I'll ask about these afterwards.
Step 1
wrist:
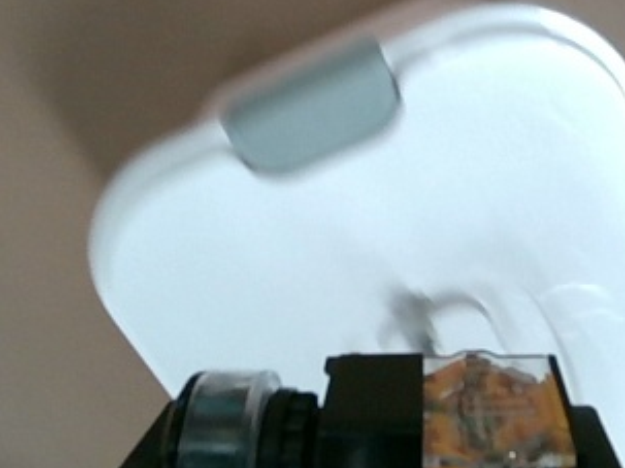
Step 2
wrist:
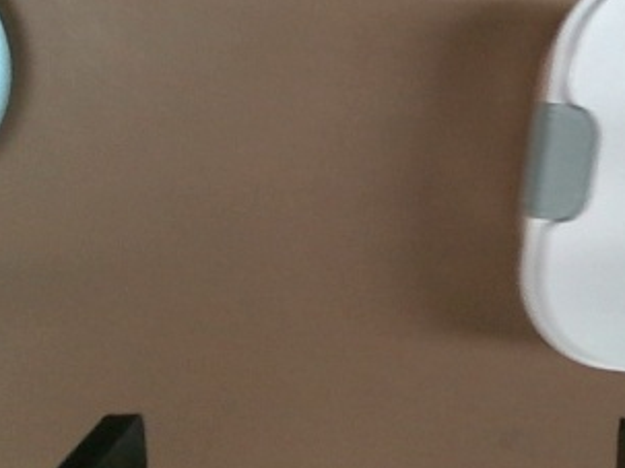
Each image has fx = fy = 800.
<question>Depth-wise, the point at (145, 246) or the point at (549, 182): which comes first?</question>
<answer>The point at (549, 182)</answer>
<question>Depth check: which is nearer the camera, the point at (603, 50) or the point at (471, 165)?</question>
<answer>The point at (603, 50)</answer>
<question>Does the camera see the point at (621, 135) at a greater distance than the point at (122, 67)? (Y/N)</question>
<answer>N</answer>
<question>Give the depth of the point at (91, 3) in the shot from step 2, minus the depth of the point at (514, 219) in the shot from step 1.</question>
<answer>255 millimeters</answer>
